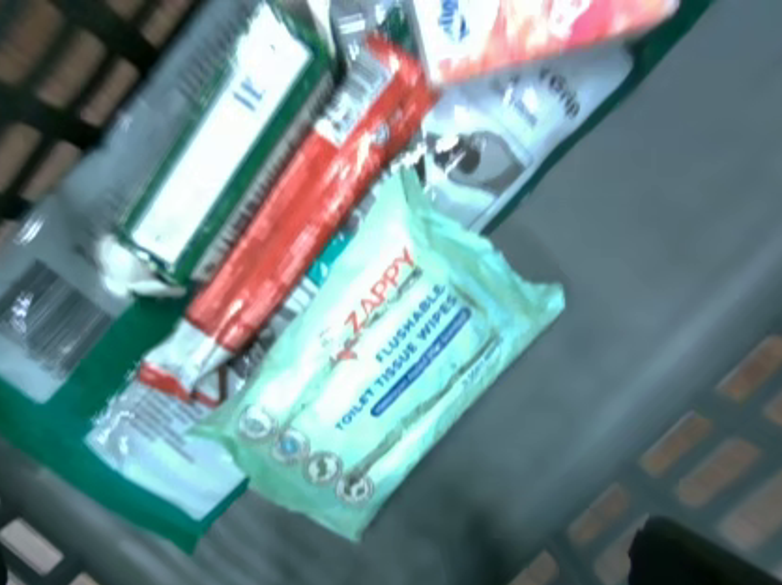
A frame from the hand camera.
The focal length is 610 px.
Only counting the approach direction, the red packet seen at 483,36 is forward of the fingertip plane by 5.4 inches.
To center on the red packet seen at 483,36, the arm must translate right.
